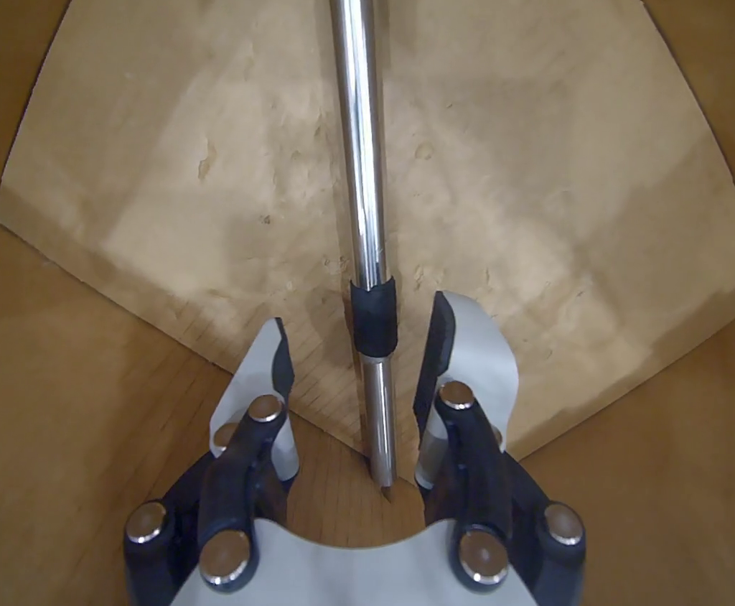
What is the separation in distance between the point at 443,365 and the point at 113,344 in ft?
0.471

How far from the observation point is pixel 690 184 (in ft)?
0.445

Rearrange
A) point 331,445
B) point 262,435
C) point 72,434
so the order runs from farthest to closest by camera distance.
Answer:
point 331,445 → point 72,434 → point 262,435

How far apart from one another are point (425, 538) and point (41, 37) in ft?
0.613

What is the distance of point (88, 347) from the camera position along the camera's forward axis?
14.1 cm

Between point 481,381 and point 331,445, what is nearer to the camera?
point 481,381

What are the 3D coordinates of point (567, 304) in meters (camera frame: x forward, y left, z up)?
(0.164, -0.095, -0.003)

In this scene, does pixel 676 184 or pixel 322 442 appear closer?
pixel 676 184

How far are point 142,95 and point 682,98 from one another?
201 millimetres

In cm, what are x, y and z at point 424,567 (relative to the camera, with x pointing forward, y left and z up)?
(6.1, -1.0, -4.8)

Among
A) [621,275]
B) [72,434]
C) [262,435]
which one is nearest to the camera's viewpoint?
[262,435]

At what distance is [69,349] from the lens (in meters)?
0.135

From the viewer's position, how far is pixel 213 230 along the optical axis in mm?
148

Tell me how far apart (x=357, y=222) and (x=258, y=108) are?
0.182 feet

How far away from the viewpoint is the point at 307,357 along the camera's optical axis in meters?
0.179

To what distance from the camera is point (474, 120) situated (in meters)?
0.127

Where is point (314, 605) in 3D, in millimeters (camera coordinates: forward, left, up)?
(57, 9, -52)

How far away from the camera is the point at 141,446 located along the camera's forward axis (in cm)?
12.9

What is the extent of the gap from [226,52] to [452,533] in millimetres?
155

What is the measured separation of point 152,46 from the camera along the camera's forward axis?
0.117m

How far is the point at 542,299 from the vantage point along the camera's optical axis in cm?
16.3

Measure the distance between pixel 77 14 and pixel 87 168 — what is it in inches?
2.13

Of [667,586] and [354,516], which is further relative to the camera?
[354,516]
